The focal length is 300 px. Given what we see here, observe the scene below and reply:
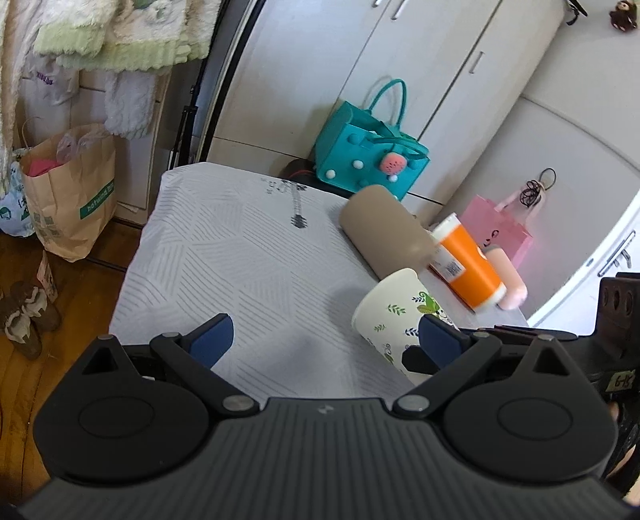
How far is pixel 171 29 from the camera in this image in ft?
1.211

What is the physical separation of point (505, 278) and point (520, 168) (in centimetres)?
78.7

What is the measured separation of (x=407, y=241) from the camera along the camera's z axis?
307 mm

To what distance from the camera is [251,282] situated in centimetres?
25.4

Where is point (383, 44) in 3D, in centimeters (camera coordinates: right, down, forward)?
(17.8, -60.0, 72.6)

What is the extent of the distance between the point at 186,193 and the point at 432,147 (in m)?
0.988

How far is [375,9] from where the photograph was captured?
642 millimetres

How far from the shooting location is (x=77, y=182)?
57.9 centimetres

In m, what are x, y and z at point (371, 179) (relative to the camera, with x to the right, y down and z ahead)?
(0.138, -0.192, 0.833)

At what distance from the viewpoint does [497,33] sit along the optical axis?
720 mm

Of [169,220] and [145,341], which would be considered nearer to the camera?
[145,341]

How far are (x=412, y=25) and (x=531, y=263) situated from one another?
34.38 inches

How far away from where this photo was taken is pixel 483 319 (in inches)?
15.32

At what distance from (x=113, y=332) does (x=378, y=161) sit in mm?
756

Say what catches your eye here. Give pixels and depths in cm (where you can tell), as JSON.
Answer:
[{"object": "paper bag", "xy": [68, 196], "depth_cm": 56.6}, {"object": "grey patterned table", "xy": [240, 256], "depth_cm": 26.9}, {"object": "teal bag", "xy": [370, 156], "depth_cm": 77.4}, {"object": "pink cup", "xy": [506, 276]}]

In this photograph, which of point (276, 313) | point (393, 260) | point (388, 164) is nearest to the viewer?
point (276, 313)

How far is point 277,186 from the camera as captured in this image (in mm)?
385

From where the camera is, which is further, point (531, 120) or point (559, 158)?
point (531, 120)
